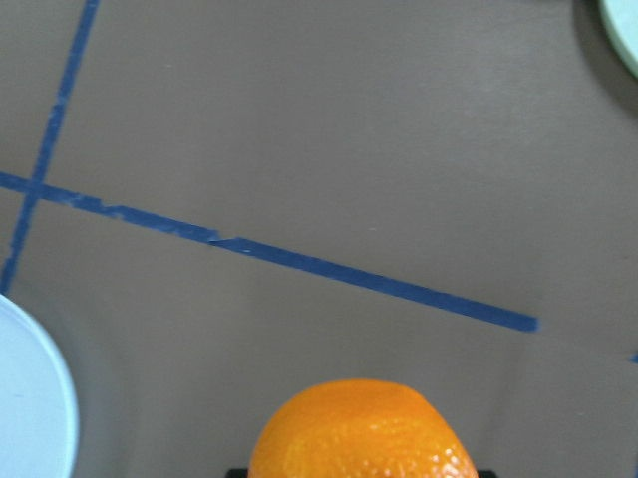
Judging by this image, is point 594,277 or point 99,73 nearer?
point 594,277

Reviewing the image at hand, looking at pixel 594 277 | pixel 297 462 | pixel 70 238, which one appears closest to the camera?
pixel 297 462

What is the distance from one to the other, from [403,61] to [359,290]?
0.146 m

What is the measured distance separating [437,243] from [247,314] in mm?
122

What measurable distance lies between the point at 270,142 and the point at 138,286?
123mm

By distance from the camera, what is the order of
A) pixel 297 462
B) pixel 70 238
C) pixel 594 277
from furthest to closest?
pixel 70 238, pixel 594 277, pixel 297 462

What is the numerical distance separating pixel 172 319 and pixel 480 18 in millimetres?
268

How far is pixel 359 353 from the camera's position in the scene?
272 mm

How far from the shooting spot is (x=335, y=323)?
27.4 cm

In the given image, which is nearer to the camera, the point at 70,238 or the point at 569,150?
the point at 569,150

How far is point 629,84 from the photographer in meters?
0.277

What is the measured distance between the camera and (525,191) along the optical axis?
0.273 m

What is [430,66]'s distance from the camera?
11.26 inches

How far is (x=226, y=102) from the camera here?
29.7 cm

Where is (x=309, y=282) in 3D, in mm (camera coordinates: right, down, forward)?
(-6, 27, 279)

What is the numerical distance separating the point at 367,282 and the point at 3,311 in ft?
0.759

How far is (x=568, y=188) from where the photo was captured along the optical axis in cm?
27.1

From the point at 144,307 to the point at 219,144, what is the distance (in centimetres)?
11.3

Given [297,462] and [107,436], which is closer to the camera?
[297,462]

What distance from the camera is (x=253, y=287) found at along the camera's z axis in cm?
28.3

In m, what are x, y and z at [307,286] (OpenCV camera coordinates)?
(-0.007, 0.030, 0.278)

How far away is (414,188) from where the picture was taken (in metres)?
0.279

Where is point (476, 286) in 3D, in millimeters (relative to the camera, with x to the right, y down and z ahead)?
(93, 29, 273)
